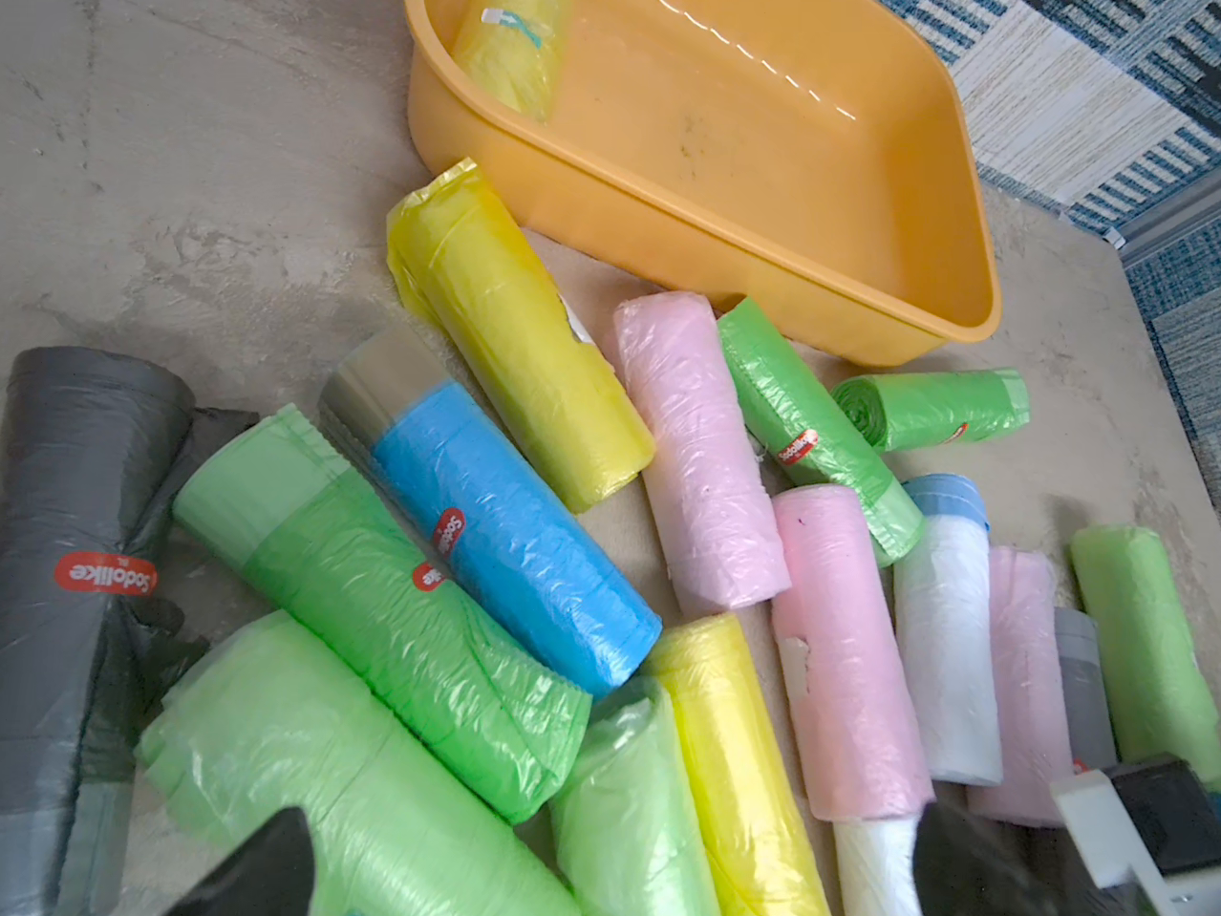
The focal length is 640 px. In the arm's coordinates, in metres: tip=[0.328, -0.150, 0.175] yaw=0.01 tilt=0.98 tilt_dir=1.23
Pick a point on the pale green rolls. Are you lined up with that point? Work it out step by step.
Pale green rolls: pixel (376, 854)
Where the gripper would land if lowered vertically: (441, 805)
Offset right in the picture ~ -0.016 m
Offset up in the picture ~ -0.010 m
Picture right, in the arm's axes = (cos(yaw), sin(yaw)) = (cos(0.01), sin(0.01)) = (1.000, 0.010)
Picture up, in the arm's axes = (-sin(yaw), cos(yaw)) = (-0.010, 1.000)
Move = offset right * picture right + offset up * picture up = -0.016 * (1.000, 0.010) + (-0.010) * (-0.010, 1.000) = (-0.016, -0.010) m
Target = tip + move = (0.328, -0.150) + (-0.016, -0.010) = (0.312, -0.160) m
Distance to move = sqrt((-0.016)**2 + (-0.010)**2) = 0.019 m
Lined up (within 0.02 m)? 0.019 < 0.02, so yes
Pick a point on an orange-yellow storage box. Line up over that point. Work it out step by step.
Orange-yellow storage box: pixel (773, 159)
Where the gripper would land if lowered vertically: (441, 805)
Offset right in the picture ~ 0.186 m
Offset up in the picture ~ 0.360 m
Picture right, in the arm's axes = (cos(yaw), sin(yaw)) = (cos(0.01), sin(0.01)) = (1.000, 0.010)
Picture up, in the arm's axes = (-sin(yaw), cos(yaw)) = (-0.010, 1.000)
Move = offset right * picture right + offset up * picture up = 0.186 * (1.000, 0.010) + 0.360 * (-0.010, 1.000) = (0.182, 0.362) m
Target = tip + move = (0.328, -0.150) + (0.182, 0.362) = (0.510, 0.212) m
Distance to move = sqrt(0.182**2 + 0.362**2) = 0.405 m
Lined up to begin with (within 0.02 m)? 0.405 >= 0.02, so no
